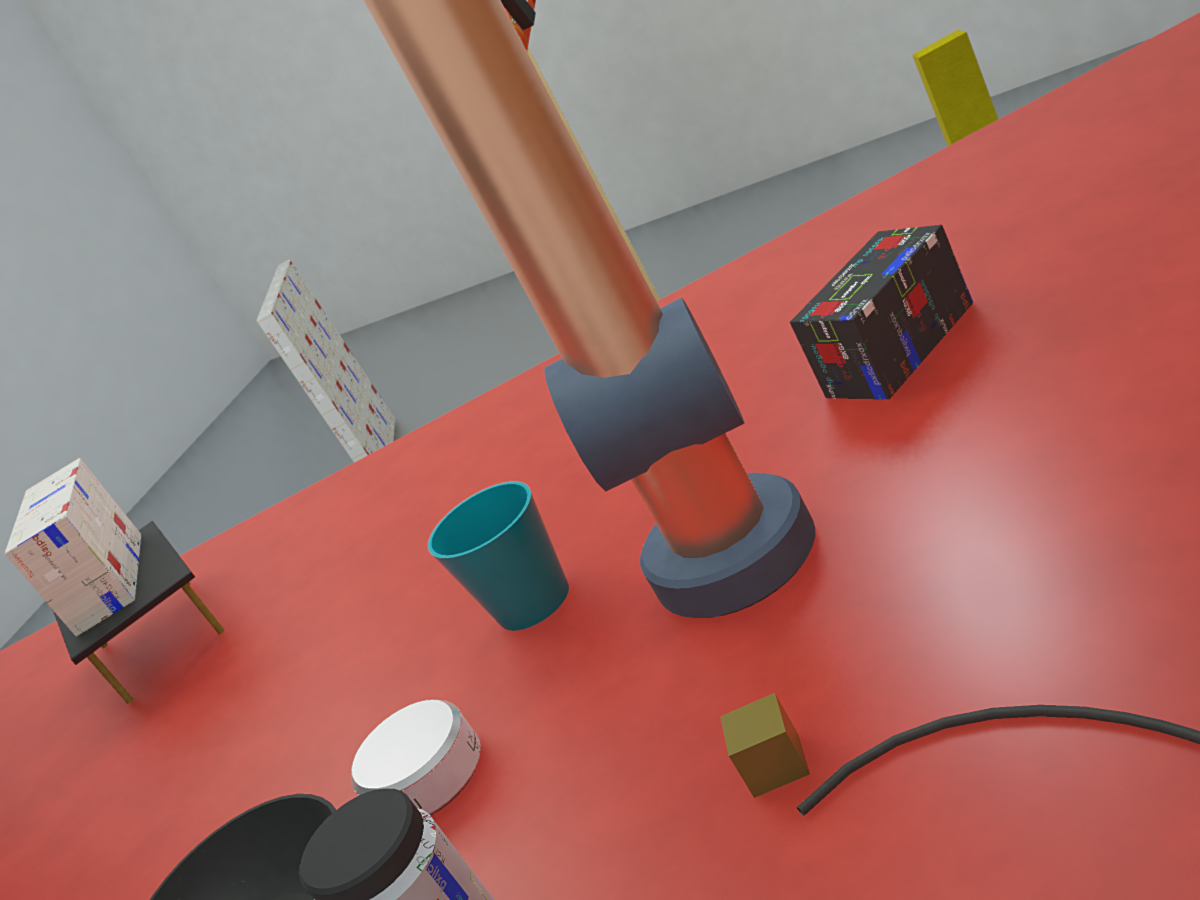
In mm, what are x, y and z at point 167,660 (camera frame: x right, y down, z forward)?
(-416, 202, 1231)

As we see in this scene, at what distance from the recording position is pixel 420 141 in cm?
435.8

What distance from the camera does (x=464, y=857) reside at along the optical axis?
78.0 centimetres

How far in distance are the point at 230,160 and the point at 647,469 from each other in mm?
4184

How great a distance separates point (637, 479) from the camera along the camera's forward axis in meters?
0.846

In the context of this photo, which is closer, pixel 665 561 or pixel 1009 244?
pixel 665 561

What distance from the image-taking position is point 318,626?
1135 mm

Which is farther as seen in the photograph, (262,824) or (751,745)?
(262,824)

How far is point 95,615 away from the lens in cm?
117.9

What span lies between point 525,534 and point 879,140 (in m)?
3.216

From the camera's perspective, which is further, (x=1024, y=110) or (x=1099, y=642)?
(x=1024, y=110)

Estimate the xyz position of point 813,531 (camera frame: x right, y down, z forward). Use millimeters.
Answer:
(146, 56, 875)

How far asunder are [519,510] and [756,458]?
0.627 ft

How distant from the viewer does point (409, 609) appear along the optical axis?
107.9 centimetres

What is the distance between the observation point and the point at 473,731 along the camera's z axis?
86.3cm

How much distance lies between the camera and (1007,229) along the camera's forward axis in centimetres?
112.8

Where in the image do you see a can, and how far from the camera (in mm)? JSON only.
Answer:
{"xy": [419, 755], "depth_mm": 829}

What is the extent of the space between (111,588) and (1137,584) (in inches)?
34.79
